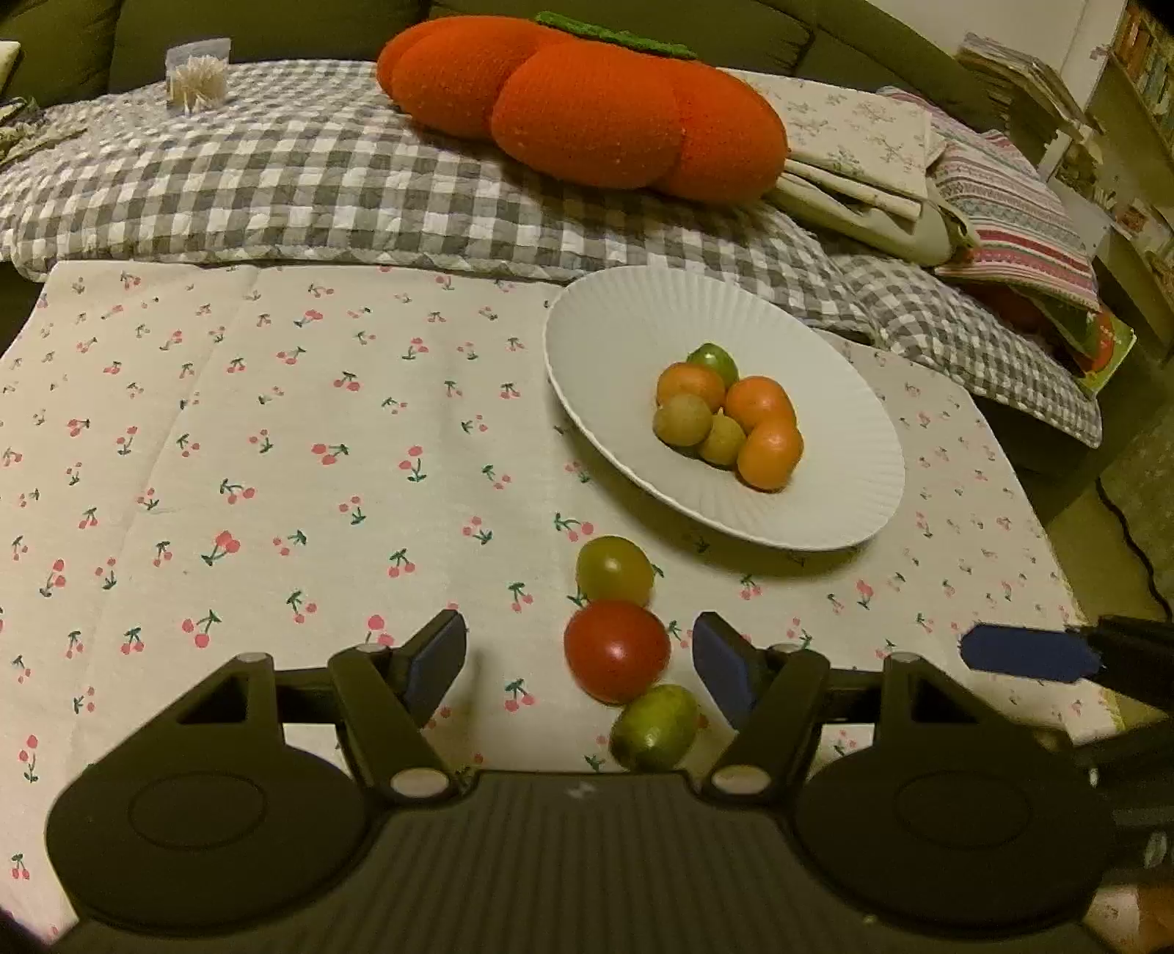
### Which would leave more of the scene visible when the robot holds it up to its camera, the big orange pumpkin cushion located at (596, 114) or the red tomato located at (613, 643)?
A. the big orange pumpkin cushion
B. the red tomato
B. the red tomato

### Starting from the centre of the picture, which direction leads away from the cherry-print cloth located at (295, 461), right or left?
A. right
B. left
A. right

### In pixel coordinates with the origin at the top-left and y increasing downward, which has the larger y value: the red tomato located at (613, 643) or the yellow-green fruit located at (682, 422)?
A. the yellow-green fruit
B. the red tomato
B. the red tomato

